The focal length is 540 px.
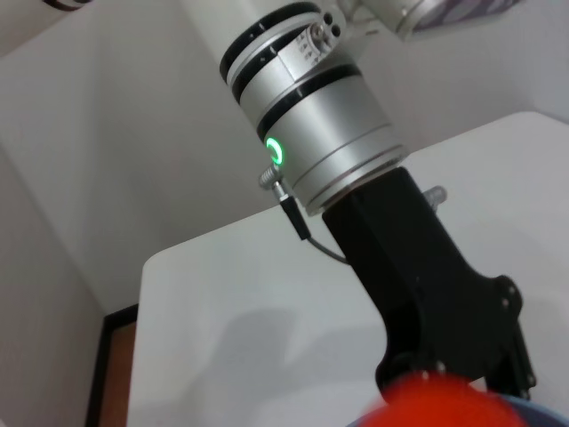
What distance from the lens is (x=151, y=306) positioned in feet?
2.166

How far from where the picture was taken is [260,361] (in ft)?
1.700

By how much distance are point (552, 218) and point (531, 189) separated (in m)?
0.060

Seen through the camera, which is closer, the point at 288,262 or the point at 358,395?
the point at 358,395

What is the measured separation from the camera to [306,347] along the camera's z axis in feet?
1.669

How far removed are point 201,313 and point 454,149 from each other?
0.397 meters

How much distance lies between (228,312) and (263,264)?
8.2cm

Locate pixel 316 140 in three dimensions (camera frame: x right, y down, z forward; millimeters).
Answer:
(13, -38, 274)

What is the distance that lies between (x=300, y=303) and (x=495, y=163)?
0.999 feet

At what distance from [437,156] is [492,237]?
206mm

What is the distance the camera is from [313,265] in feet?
2.017

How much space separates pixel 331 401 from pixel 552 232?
27.2cm

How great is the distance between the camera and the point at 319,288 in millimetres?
574

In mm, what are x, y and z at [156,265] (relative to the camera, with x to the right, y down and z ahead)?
(-183, 70, 739)

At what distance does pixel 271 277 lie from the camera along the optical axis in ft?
2.051

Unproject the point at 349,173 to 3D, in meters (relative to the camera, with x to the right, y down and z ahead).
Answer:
(0.030, -0.021, 0.270)

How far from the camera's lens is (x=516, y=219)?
563 mm

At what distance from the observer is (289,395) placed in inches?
18.54

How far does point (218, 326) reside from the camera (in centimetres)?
58.4
